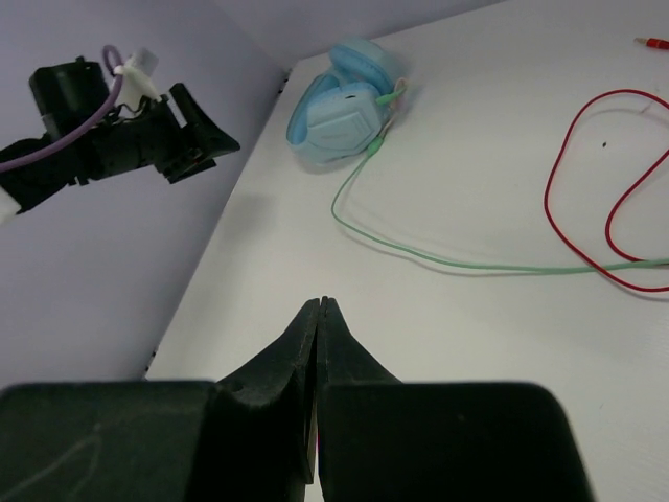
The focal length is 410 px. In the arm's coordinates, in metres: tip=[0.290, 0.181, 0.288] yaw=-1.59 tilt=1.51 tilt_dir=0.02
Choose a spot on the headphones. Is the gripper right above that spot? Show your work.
Headphones: pixel (346, 105)
Going straight down, the gripper lands at: (546, 432)
Gap right in the picture ≈ -0.102 m
Gap up in the picture ≈ 0.395 m
Picture right, in the arm's axes = (cos(yaw), sin(yaw)) = (cos(-1.59), sin(-1.59)) = (-0.019, -1.000)
Picture up, in the arm's axes = (-sin(yaw), cos(yaw)) = (1.000, -0.019)
Move = gap right × picture right + gap up × picture up = -0.102 × (-0.019, -1.000) + 0.395 × (1.000, -0.019) = (0.397, 0.094) m
New position = tip + move = (0.290, 0.181) + (0.397, 0.094) = (0.687, 0.275) m
Distance to move = √(0.397² + 0.094²) = 0.408 m
Lined up (within 0.02 m)? 0.408 ≥ 0.02, so no
